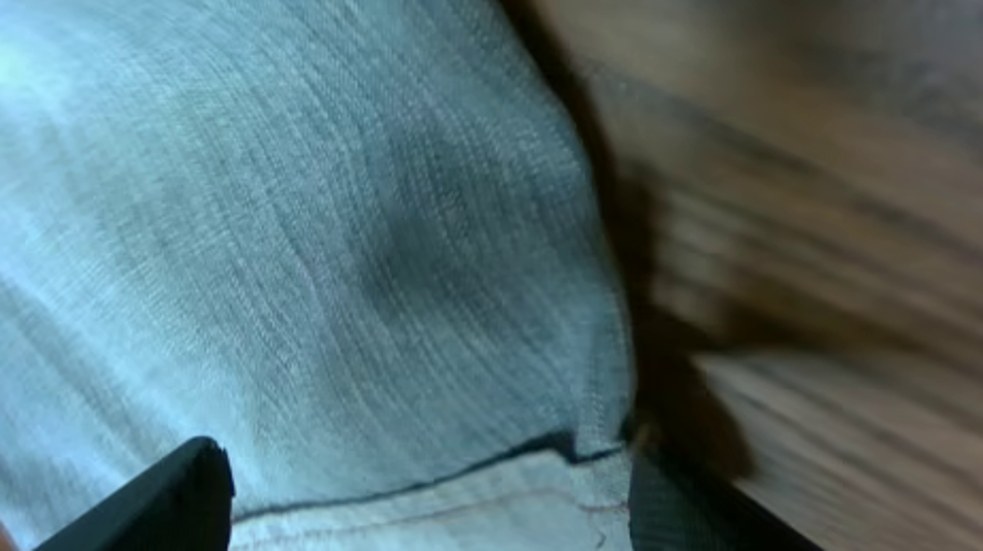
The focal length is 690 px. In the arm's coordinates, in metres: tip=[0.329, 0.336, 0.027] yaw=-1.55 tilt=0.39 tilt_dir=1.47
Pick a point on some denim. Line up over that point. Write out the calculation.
Denim: at (175, 198)
Going straight down, the gripper lands at: (492, 364)
Error right in the image: about -0.070 m
Error up in the image: about 0.019 m
Image right, in the arm's axes = (cos(yaw), sin(yaw)) = (cos(-1.55), sin(-1.55)) = (0.021, -1.000)
Image up, in the arm's axes = (-sin(yaw), cos(yaw)) = (1.000, 0.021)
Move = error right * image right + error up * image up = -0.070 * (0.021, -1.000) + 0.019 * (1.000, 0.021) = (0.018, 0.070) m
New position = tip + move = (0.329, 0.336) + (0.018, 0.070) = (0.347, 0.406) m
Distance to move = sqrt(0.018^2 + 0.070^2) = 0.072 m
Lined up before moving (within 0.02 m)? 0.072 >= 0.02, so no
